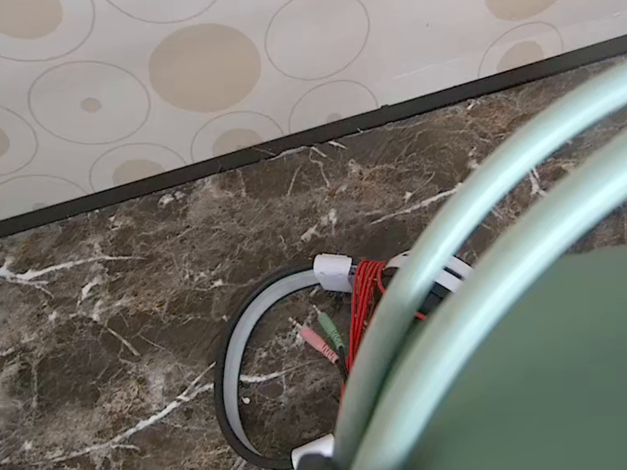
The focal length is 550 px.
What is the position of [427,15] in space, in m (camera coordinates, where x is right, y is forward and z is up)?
(0.114, 0.518, 0.204)

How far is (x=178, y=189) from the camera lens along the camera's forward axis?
22.84 inches

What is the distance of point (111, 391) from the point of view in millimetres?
507

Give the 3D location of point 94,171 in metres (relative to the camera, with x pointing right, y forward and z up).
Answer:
(-0.231, 0.596, 0.066)

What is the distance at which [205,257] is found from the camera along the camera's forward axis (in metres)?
0.545

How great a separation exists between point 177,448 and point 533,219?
1.532ft

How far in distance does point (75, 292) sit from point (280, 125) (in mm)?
257

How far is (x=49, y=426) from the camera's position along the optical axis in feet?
1.655

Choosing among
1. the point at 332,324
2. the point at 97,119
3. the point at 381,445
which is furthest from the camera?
the point at 97,119

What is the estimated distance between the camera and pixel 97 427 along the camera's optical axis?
0.496 metres

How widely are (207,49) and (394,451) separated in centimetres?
47.7

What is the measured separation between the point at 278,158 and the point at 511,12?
0.929ft

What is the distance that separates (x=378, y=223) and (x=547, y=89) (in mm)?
233

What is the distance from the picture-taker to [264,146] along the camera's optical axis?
60.2 cm

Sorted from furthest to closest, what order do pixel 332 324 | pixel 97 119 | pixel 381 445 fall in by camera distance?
pixel 97 119
pixel 332 324
pixel 381 445

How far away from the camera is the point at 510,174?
0.262 feet

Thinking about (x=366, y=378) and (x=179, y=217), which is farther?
(x=179, y=217)

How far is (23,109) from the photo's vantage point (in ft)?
1.659

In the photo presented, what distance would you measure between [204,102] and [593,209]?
0.523m

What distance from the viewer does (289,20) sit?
0.487 m

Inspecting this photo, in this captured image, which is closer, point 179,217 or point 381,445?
point 381,445

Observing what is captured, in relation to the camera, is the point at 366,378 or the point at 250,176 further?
the point at 250,176

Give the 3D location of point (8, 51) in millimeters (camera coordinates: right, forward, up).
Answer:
(-247, 451, 142)
